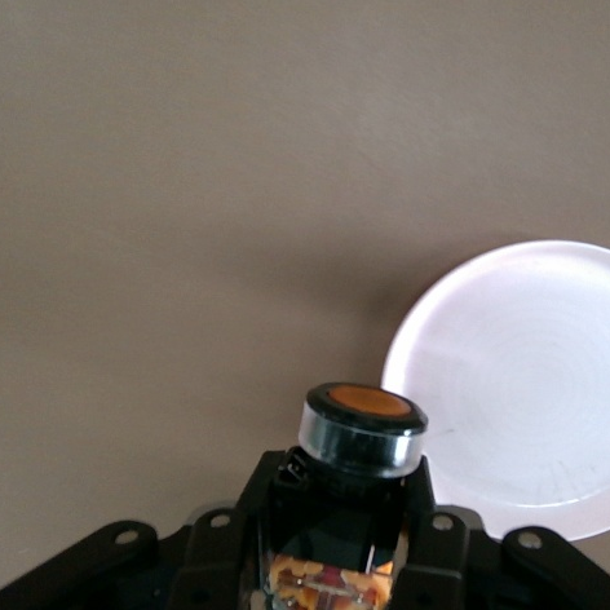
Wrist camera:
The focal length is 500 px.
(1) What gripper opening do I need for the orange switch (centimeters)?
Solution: 3.3
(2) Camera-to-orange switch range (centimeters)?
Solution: 12.8
